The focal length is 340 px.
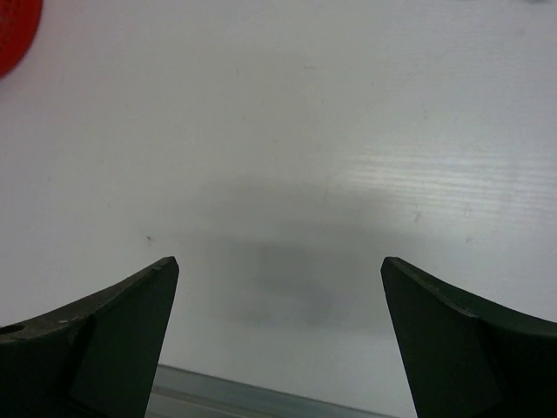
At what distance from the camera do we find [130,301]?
0.347 feet

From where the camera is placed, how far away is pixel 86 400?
0.08m

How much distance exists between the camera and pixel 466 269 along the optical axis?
0.26 metres

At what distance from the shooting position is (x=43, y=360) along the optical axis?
68mm

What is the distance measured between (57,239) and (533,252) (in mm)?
425

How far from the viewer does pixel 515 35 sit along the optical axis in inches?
9.58

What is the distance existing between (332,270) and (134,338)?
0.633ft

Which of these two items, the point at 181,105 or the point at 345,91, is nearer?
the point at 345,91

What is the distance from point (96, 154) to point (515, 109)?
0.36 meters

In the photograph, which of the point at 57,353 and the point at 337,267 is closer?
the point at 57,353

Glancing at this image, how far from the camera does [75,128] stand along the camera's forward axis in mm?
336

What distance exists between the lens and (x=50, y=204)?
0.35 meters

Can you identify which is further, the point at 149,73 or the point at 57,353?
the point at 149,73

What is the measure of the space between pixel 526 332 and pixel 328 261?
216 mm

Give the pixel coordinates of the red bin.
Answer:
[13, 30]

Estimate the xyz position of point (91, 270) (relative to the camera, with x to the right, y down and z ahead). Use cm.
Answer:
(-18.9, 5.9, 33.7)

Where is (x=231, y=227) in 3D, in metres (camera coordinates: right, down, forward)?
(-0.044, 0.014, 0.299)

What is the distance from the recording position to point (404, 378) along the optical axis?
0.881 feet
